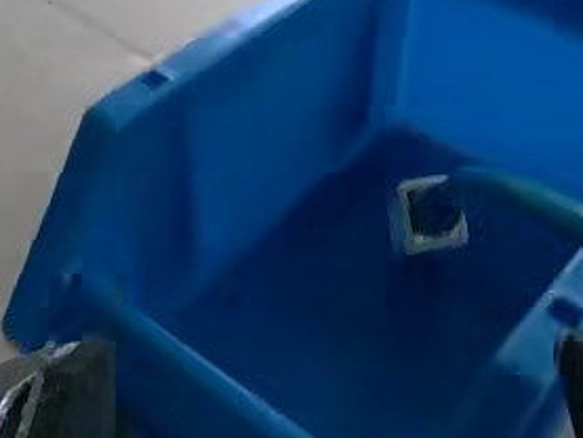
### How much is the distance from pixel (99, 426) to pixel (424, 49) in mm?
221 millimeters

### distance camera pixel (114, 133)
Measure in mm.
188 millimeters

### How far is pixel (59, 62) from me, looking through this camera in mm?
339 millimeters

### Give me the depth of pixel (358, 85). Measure in mm.
279 millimeters

### Ranking pixel (424, 49) and pixel (85, 306) by distance from the camera, which comes out farther?
Pixel (424, 49)

